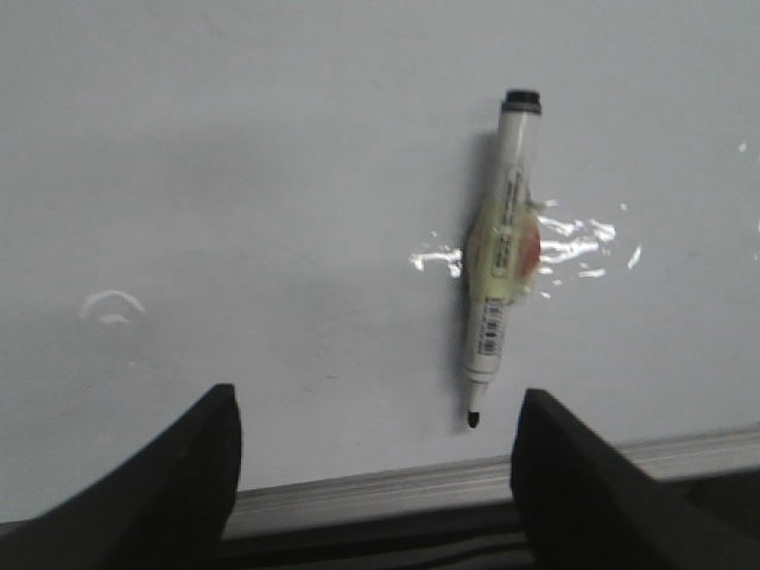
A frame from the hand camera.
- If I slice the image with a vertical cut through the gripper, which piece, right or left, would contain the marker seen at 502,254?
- Right
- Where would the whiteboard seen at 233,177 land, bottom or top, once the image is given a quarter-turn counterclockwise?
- Bottom
